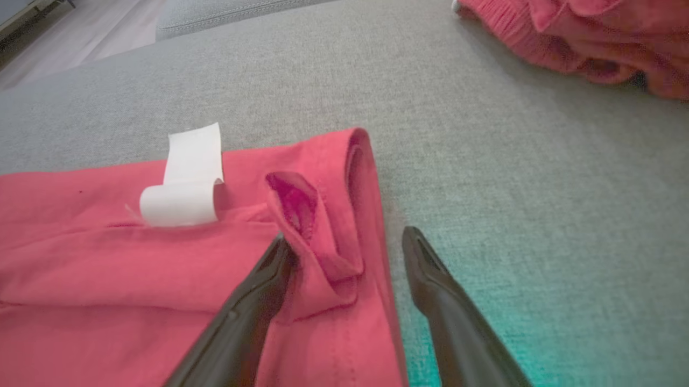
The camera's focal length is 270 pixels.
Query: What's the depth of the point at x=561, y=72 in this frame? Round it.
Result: 14 cm
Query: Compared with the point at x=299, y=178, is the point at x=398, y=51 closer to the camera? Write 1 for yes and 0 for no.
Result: 0
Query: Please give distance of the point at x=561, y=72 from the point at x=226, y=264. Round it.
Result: 19 cm
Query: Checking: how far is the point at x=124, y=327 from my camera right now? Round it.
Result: 10 cm
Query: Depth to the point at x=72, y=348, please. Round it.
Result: 9 cm
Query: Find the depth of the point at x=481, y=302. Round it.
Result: 9 cm
